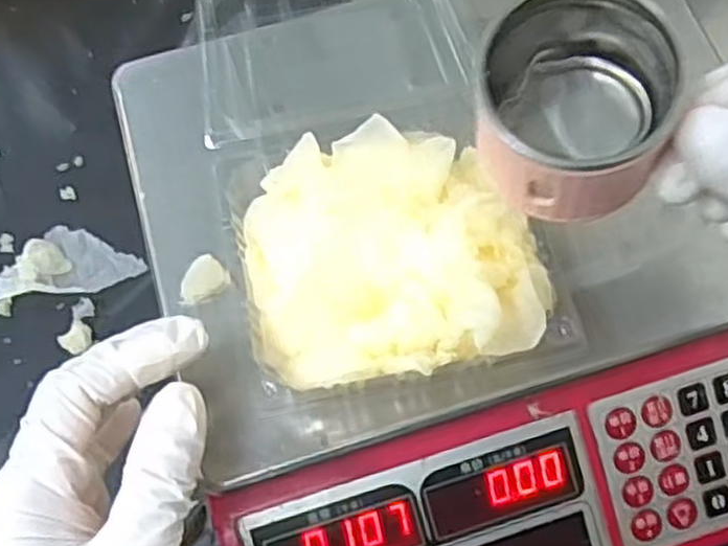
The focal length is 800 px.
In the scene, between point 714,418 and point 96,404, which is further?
point 714,418

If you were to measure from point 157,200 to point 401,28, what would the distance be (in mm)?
149

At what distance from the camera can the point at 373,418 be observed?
1.103 feet

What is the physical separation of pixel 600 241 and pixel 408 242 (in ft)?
0.34

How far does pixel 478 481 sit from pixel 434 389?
0.05 m

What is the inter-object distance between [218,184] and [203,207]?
13 mm

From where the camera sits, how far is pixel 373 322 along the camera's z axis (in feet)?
1.00

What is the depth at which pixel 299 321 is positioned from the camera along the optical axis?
312mm

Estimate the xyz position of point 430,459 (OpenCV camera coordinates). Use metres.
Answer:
(0.030, 0.083, 0.356)

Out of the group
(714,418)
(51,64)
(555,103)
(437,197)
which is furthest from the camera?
(51,64)

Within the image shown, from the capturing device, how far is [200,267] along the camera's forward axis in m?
0.35

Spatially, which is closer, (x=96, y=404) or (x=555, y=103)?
(x=96, y=404)

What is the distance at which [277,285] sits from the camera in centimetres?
31.6

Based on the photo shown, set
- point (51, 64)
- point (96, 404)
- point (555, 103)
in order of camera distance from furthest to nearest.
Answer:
point (51, 64) → point (555, 103) → point (96, 404)

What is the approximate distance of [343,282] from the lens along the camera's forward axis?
31.1cm

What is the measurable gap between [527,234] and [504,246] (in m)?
0.01

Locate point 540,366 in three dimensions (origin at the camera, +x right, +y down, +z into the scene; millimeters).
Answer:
(77, 41, 348)

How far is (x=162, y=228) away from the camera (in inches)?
14.43

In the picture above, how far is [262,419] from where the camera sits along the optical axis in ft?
1.07

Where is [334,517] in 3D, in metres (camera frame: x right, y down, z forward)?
(-0.013, 0.107, 0.354)

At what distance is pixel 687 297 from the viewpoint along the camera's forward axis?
35.5 cm

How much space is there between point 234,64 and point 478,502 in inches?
9.43

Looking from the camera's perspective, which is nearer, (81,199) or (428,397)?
(428,397)
